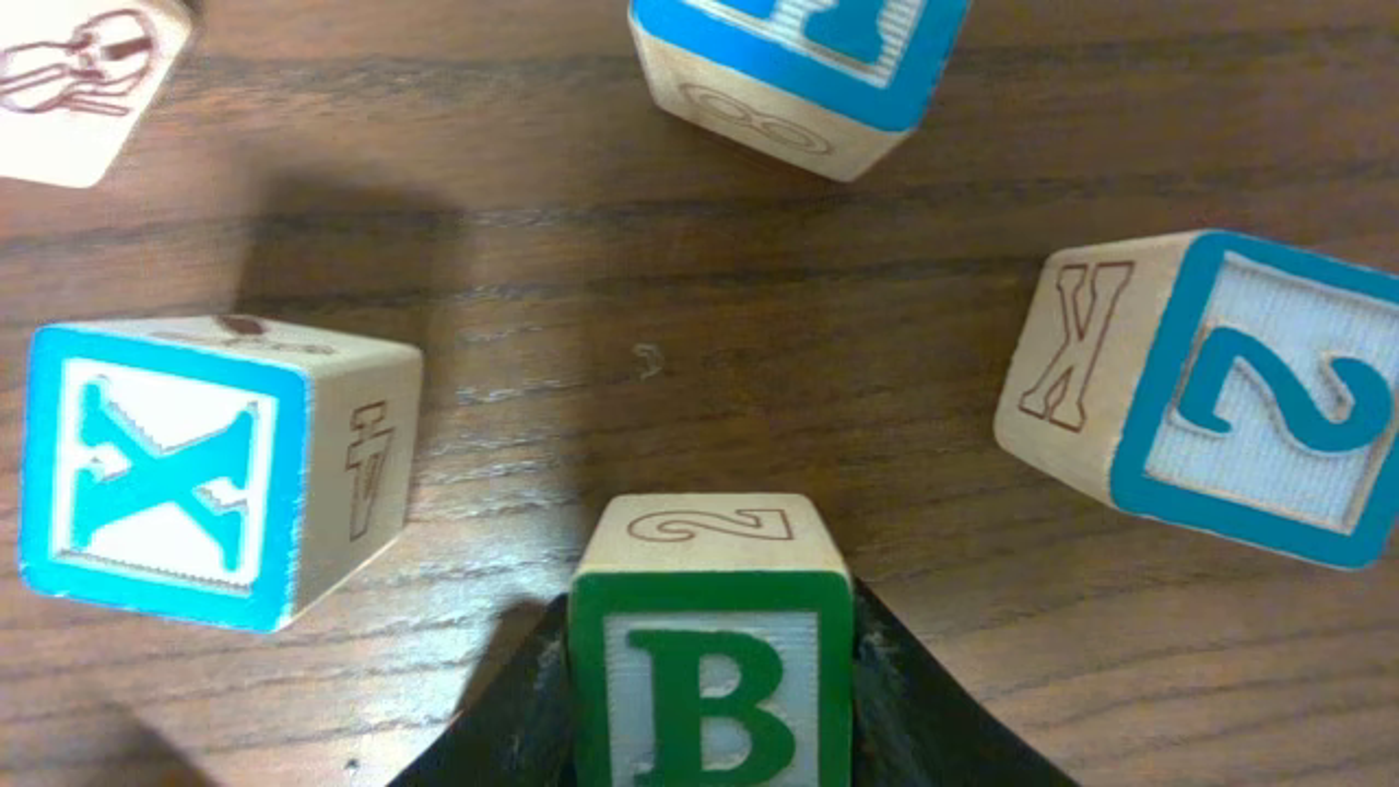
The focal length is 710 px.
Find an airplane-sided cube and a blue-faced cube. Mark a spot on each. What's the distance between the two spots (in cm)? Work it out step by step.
Airplane-sided cube: pixel (711, 604), depth ≈ 7.6 cm
Blue-faced cube: pixel (1196, 396), depth ≈ 7.0 cm
Gap across the image ≈ 5.3 cm
Depth gap = 7.6 - 7.0 = 0.6 cm
Distance = √(gap across the image² + depth gap²) = √(5.3² + 0.6²) = 5.3 cm
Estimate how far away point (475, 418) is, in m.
0.105
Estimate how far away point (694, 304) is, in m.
0.102
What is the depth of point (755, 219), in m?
0.101
